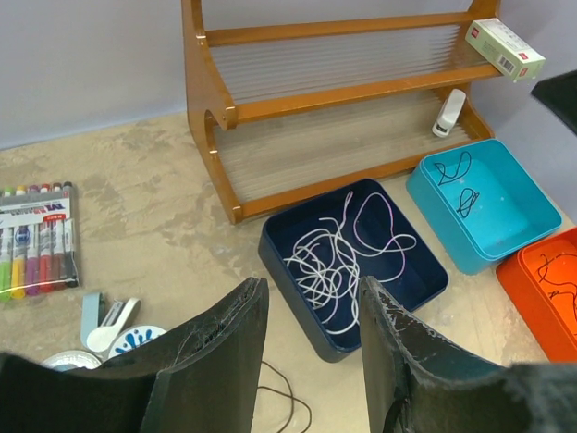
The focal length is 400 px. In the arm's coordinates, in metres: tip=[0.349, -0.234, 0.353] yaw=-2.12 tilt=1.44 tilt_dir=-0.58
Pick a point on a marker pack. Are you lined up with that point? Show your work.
Marker pack: at (19, 238)
Spot straight below the gripper: (245, 420)
Offset right in the picture ≈ -0.273 m
Offset up in the picture ≈ 0.170 m
Picture right, in the arm's axes = (cos(yaw), sin(yaw)) = (cos(-2.12), sin(-2.12)) = (-0.522, -0.853)
Picture up, in the arm's axes = (-sin(yaw), cos(yaw)) = (0.853, -0.522)
Move = offset right × picture right + offset up × picture up = -0.273 × (-0.522, -0.853) + 0.170 × (0.853, -0.522) = (0.288, 0.144) m
New position = tip + move = (0.349, -0.234) + (0.288, 0.144) = (0.637, -0.090) m
Length of the move = √(0.288² + 0.144²) = 0.322 m
Lined up (within 0.02 m)? 0.322 ≥ 0.02, so no
